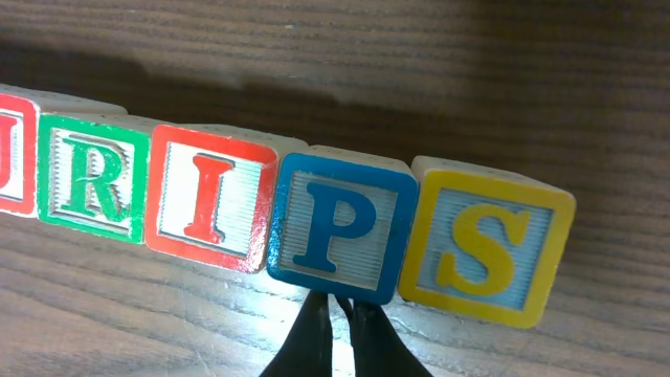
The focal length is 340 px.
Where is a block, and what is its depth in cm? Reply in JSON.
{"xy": [494, 216], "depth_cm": 6.8}
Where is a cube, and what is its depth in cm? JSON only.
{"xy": [215, 161], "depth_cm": 7.4}
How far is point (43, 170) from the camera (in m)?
0.082
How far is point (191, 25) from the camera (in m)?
0.101
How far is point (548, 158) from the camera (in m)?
0.092
